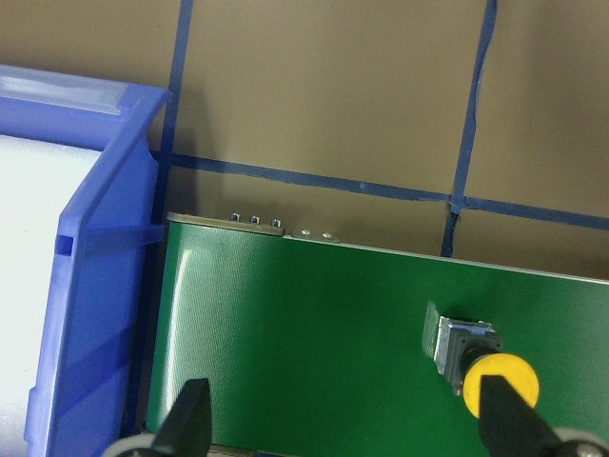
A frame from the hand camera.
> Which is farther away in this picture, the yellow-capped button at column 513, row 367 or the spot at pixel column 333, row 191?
The spot at pixel column 333, row 191.
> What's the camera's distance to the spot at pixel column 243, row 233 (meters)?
0.296m.
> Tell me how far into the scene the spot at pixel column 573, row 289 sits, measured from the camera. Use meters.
0.294m.
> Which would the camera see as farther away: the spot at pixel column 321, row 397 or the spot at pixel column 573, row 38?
The spot at pixel column 573, row 38.
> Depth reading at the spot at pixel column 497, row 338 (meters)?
0.271m.
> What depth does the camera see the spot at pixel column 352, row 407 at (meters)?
0.299m.
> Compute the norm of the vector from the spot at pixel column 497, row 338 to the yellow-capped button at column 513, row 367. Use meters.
0.034m.
